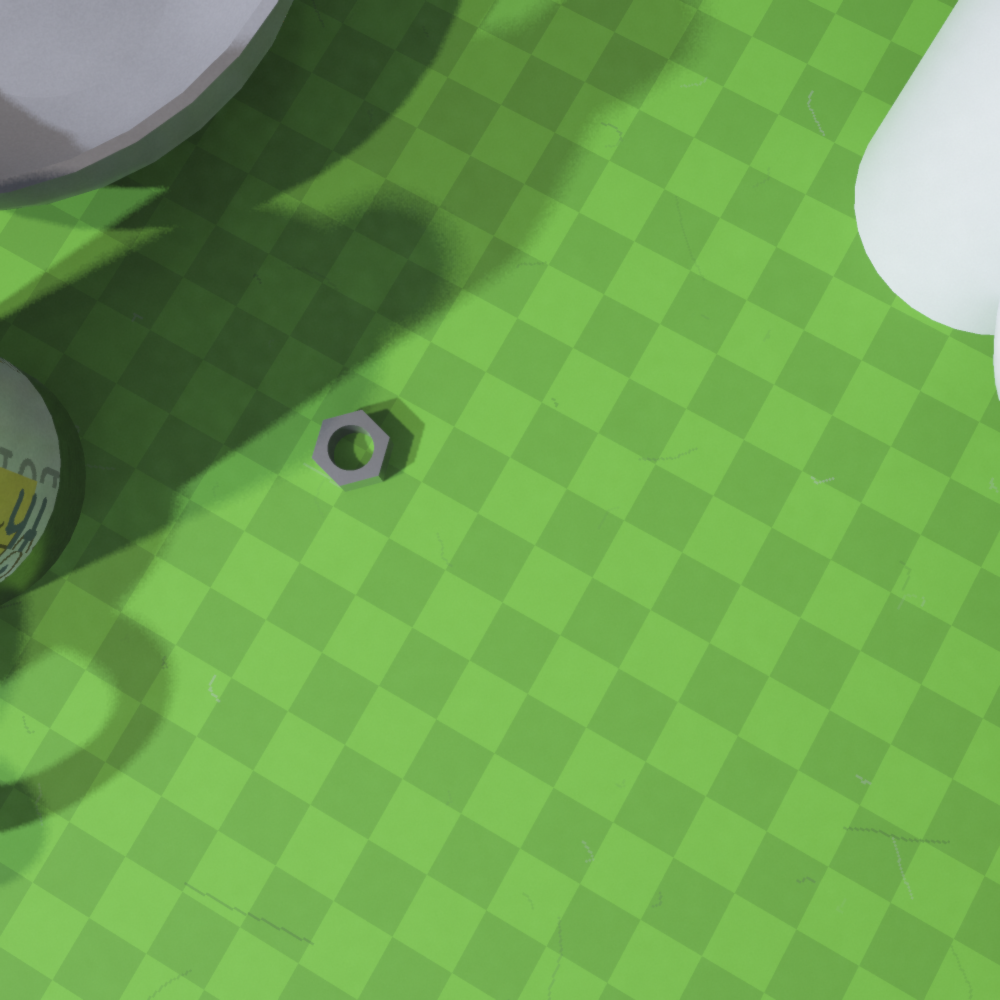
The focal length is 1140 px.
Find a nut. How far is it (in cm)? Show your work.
Pixel: (342, 429)
Opposite edges: (323, 420), (383, 480)
Span in the image = √((383 − 323)² + (480 − 420)²) = 85 px
Physical span ≈ 2.0 cm
Depth = focal length × physical span / span in the image = 1140 × 2.0 / 85 = 26.8 cm
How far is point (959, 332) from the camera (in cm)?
27.0
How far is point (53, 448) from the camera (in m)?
0.25
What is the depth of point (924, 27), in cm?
28.2
